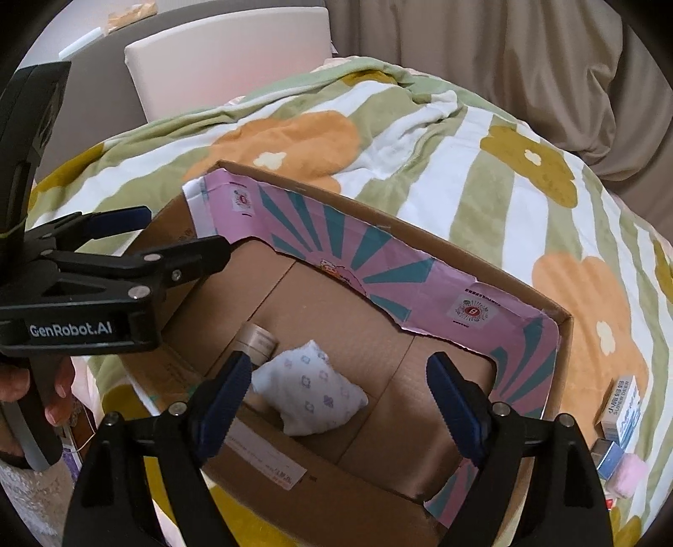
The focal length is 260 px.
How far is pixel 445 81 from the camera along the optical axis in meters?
0.503

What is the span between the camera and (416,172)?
35.6 centimetres

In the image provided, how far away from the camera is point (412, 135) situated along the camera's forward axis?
37.3cm

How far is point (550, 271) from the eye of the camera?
24.4 centimetres

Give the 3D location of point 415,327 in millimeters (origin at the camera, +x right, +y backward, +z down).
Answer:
(64, -199, 32)

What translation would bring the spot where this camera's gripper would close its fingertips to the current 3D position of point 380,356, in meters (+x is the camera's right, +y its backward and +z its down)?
(0.036, -0.078, 0.021)

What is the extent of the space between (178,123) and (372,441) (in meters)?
0.509

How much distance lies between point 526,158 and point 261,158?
1.722ft

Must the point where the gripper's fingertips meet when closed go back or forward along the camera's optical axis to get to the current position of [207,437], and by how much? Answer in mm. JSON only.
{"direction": "back", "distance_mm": 67}

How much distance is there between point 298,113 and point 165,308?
0.370m

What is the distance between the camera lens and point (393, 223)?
5.90 inches

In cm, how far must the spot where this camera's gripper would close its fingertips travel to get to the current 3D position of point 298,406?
6.1

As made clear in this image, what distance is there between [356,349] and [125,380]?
0.804 ft

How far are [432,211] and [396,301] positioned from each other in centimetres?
16.9

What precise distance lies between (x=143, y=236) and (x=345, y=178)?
277mm

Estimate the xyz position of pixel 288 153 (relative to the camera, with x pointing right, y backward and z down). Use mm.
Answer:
(-70, -337, -196)

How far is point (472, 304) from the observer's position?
151 millimetres

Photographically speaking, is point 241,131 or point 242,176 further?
point 241,131

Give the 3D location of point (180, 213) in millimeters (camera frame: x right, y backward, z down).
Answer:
(-144, -199, -68)

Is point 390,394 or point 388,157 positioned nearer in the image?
point 390,394

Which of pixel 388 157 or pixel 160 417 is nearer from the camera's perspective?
pixel 160 417

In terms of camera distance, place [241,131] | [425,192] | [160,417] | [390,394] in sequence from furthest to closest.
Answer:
[241,131] → [425,192] → [390,394] → [160,417]

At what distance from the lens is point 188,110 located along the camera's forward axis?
1.449 feet

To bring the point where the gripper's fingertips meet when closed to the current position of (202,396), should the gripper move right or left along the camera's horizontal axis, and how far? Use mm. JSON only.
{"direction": "left", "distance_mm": 47}

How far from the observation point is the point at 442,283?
0.495 feet

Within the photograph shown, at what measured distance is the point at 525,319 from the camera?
0.130 m

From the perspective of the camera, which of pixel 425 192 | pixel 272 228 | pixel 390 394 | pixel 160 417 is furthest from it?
pixel 425 192
